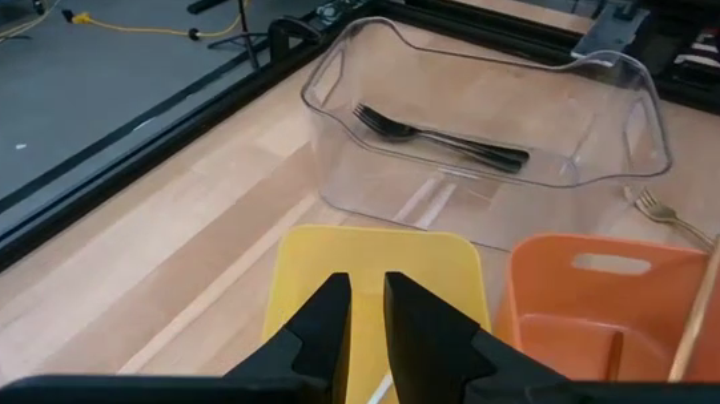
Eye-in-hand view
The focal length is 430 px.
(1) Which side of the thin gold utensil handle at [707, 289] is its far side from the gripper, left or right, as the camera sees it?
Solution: right
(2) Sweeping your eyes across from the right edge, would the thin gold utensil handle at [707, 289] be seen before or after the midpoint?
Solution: before
